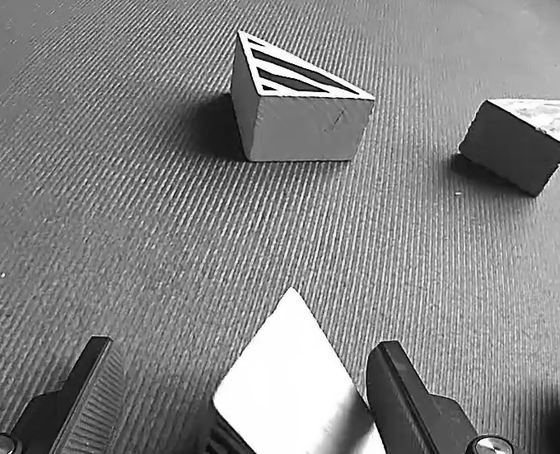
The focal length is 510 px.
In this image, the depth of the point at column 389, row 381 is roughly 102 millimetres.
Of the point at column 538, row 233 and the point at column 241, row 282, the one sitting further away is the point at column 538, row 233.
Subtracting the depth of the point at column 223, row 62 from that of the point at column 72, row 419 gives -130 millimetres.
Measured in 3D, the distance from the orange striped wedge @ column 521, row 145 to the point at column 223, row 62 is 131 millimetres.
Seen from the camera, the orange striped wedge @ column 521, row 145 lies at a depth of 184 millimetres.
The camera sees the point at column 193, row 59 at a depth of 211 millimetres.
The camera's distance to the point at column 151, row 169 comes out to 166 millimetres.
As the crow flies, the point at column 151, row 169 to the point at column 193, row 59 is 71 millimetres.
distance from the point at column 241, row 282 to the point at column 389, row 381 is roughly 57 millimetres
